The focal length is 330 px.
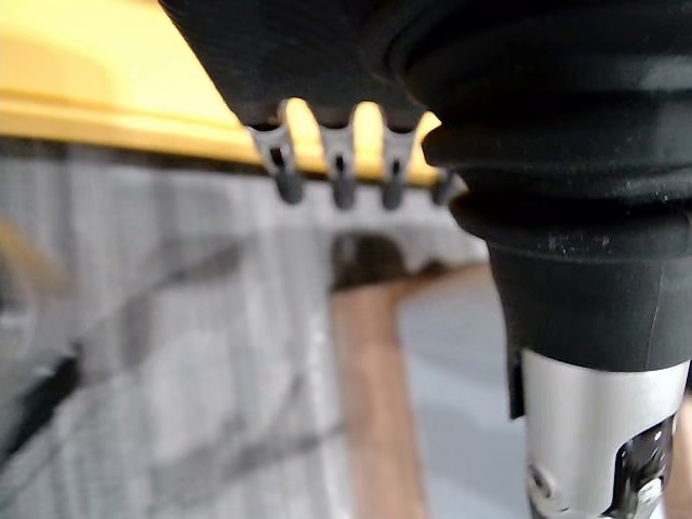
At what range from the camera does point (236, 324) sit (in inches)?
20.72

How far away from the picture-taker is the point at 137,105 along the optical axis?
304mm

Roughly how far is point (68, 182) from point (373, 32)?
52.0 cm

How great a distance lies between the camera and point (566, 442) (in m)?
0.061

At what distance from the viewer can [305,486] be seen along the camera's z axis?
0.559 m

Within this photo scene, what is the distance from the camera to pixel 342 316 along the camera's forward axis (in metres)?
0.570

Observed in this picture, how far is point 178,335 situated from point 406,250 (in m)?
0.516

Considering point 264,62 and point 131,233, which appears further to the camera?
point 131,233

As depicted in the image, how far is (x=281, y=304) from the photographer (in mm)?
578

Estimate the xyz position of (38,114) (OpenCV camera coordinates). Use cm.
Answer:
(-27.3, -13.4, 27.9)

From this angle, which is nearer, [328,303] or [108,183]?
[108,183]

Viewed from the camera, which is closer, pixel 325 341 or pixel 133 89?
pixel 133 89

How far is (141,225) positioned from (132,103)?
21.0cm

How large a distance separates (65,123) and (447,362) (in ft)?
1.503

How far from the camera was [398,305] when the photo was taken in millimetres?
485

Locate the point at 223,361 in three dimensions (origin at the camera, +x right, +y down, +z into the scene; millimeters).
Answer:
(-204, 143, 505)

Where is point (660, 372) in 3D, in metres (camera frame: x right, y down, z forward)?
(0.047, 0.016, 0.051)

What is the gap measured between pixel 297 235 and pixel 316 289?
4.27 inches

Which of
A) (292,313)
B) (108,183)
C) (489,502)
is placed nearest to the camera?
(489,502)

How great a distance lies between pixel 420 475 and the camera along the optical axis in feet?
1.499

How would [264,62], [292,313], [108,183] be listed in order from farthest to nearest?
[292,313], [108,183], [264,62]

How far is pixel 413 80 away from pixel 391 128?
0.050 metres

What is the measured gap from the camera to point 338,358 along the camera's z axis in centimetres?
58.8
